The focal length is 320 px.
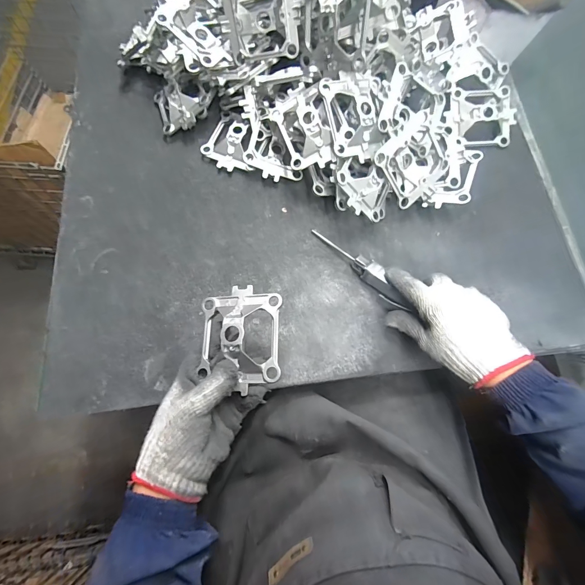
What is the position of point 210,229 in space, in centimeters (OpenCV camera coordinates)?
(-12.9, -9.9, 50.1)

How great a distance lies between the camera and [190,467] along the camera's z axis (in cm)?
31.1

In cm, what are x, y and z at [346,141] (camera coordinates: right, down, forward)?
(7.4, -20.7, 44.1)

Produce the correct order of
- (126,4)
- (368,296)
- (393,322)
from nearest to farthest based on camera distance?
(393,322) → (368,296) → (126,4)

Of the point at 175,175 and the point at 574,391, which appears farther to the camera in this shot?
the point at 175,175

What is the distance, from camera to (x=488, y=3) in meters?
0.51

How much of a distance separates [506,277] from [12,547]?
1.19m

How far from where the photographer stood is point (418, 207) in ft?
1.70

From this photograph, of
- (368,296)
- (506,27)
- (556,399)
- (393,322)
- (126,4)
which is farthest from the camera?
(126,4)

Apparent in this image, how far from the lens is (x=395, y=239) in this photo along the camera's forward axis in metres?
0.50

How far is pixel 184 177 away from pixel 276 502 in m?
0.49

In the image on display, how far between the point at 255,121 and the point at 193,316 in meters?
0.33

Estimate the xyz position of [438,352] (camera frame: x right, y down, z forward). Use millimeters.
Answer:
(170, 69, 374)

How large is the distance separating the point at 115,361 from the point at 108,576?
24.2 cm

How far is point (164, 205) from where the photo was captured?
504 millimetres

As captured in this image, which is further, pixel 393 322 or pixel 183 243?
pixel 183 243

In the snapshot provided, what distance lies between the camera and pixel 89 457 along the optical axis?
3.483 ft

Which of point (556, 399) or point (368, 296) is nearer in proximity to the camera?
point (556, 399)

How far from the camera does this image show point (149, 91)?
22.45 inches

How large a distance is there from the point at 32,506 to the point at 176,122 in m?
1.22

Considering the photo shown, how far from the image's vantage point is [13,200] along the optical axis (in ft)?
2.70

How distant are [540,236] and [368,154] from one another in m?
0.30

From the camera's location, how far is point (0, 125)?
1.09m
